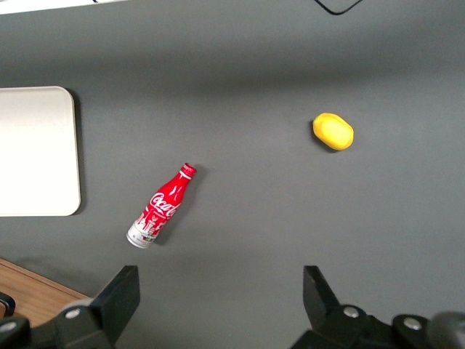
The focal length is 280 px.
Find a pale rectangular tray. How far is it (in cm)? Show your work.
Position in the image: (36, 153)
Edge pixels: (40, 86), (40, 216)
Apparent span = 216 - 86 = 130 px
True span ≈ 27.8 cm
Distance = focal length * true span / apparent span = 280 * 27.8 / 130 = 59.9 cm
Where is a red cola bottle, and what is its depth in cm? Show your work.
Position in the image: (161, 207)
Edge pixels: (134, 245), (192, 166)
Apparent span = sqrt((192 - 134)^2 + (245 - 166)^2) = 98 px
True span ≈ 19.6 cm
Distance = focal length * true span / apparent span = 280 * 19.6 / 98 = 56.0 cm
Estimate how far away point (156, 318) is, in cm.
61.0
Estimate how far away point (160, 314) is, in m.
0.61
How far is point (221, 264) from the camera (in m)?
0.59
